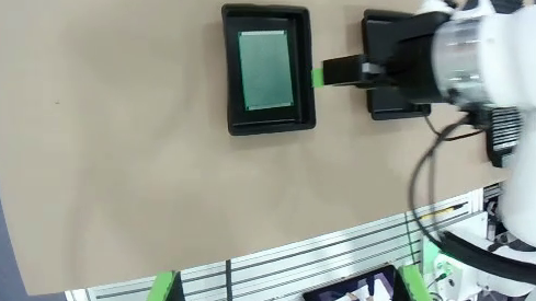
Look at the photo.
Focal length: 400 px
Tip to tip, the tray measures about 7.5 inches.
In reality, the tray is 5.2 inches wide.
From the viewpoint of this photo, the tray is 22.7 inches away.
